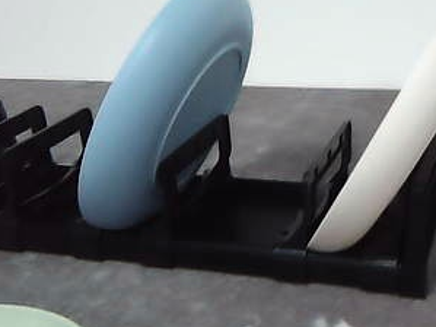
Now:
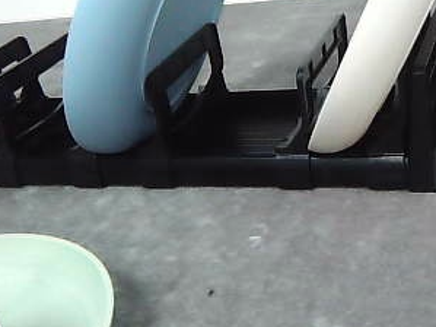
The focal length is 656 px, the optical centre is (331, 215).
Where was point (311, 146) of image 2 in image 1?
[311, 245]
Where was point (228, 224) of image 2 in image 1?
[222, 311]
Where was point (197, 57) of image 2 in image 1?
[208, 145]
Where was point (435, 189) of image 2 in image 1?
[424, 296]
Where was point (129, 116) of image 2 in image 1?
[138, 198]
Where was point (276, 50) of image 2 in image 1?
[280, 137]
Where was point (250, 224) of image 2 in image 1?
[243, 314]
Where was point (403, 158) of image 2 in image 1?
[396, 263]
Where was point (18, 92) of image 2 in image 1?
[29, 161]
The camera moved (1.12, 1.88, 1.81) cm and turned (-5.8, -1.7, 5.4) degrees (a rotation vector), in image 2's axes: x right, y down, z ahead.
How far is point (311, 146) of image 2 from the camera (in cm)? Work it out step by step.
In image 1: (311, 245)
Lens distortion: small
Corrected for the turn = (311, 245) rotated by (5.8, 1.7, -5.4) degrees = (330, 179)
Shift in y = 179 - 146 = 33 px
Pixels from centre = 179 - 215 = -36 px
Depth = (focal length × move down - pixels from centre × move ahead) / shift = (656 × 1.88 - (-36) × 1.81) / 33 = (1233.28 - (-65.16)) / 33 = 1298.44 / 33 = 39.3 cm
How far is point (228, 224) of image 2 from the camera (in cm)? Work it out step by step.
In image 1: (222, 311)
Lens distortion: small
Corrected for the turn = (222, 311) rotated by (5.8, 1.7, -5.4) degrees = (249, 253)
Shift in y = 253 - 224 = 29 px
Pixels from centre = 253 - 215 = 38 px
Depth = (focal length × move down - pixels from centre × move ahead) / shift = (656 × 1.88 - 38 × 1.81) / 29 = (1233.28 - 68.78) / 29 = 1164.5 / 29 = 40.2 cm
